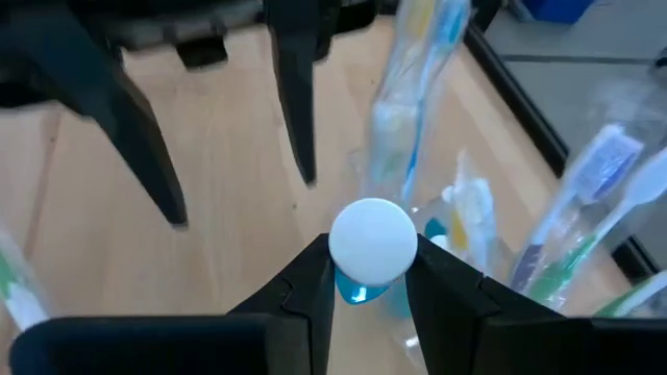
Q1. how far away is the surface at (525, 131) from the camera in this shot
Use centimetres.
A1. About 41.0 centimetres from the camera.

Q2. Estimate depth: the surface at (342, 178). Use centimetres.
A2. Depth: 31.8 centimetres.

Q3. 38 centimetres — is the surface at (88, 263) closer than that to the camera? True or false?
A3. True

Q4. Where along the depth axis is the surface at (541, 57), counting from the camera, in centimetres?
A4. Somewhere near 228.4 centimetres.

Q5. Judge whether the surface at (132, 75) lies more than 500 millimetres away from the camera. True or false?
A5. False

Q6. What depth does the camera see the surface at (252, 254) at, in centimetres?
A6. About 26.2 centimetres from the camera.

